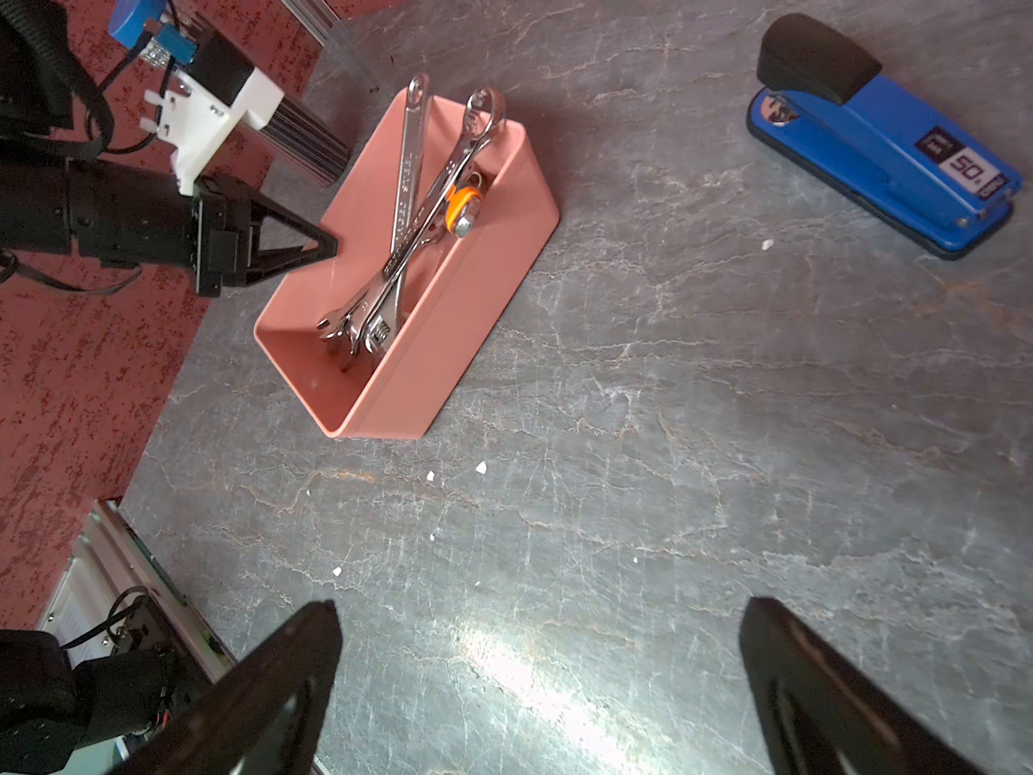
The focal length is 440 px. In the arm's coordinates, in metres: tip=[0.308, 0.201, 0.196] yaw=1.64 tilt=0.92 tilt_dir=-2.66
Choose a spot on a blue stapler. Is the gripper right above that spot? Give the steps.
Blue stapler: pixel (831, 114)
Going straight down, the gripper lands at: (684, 582)
Error right in the image ≈ 0.111 m
Error up in the image ≈ 0.226 m
Image right, in the arm's axes = (cos(yaw), sin(yaw)) = (cos(1.64), sin(1.64)) = (-0.069, 0.998)
Image up, in the arm's axes = (-sin(yaw), cos(yaw)) = (-0.998, -0.069)
Move = error right × image right + error up × image up = 0.111 × (-0.069, 0.998) + 0.226 × (-0.998, -0.069) = (-0.233, 0.095) m
Goal = tip + move = (0.308, 0.201) + (-0.233, 0.095) = (0.075, 0.296) m
Length of the move = √((-0.233)² + 0.095²) = 0.252 m
Lined up (within 0.02 m)? 0.252 ≥ 0.02, so no
